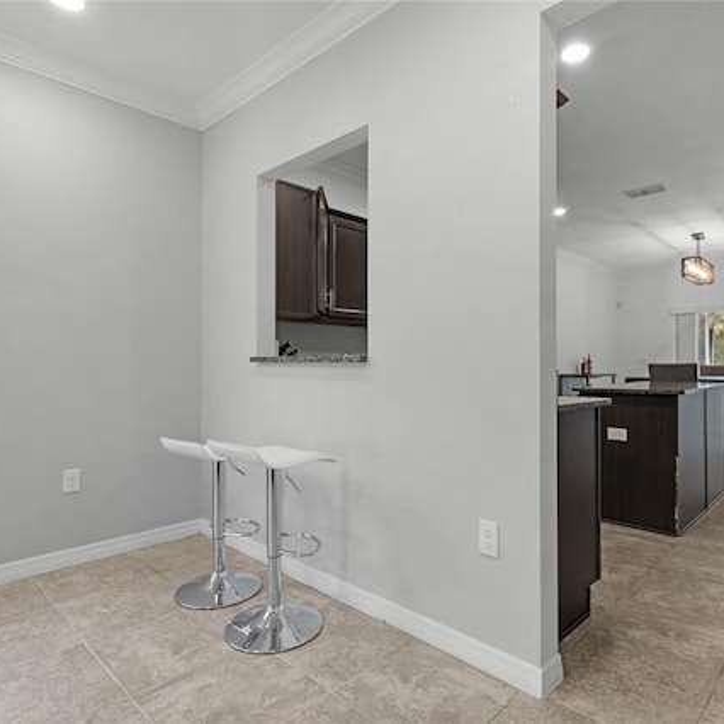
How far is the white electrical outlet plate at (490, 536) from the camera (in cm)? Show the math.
Endpoints: (488, 520), (489, 557)
Physical span ≈ 13.3 cm
Span in pixels = sqrt((489 - 488)^2 + (557 - 520)^2) = 37 px
Focal length ≈ 540 px
Depth = focal length * physical span / span in pixels = 540 * 13.3 / 37 = 194.1 cm
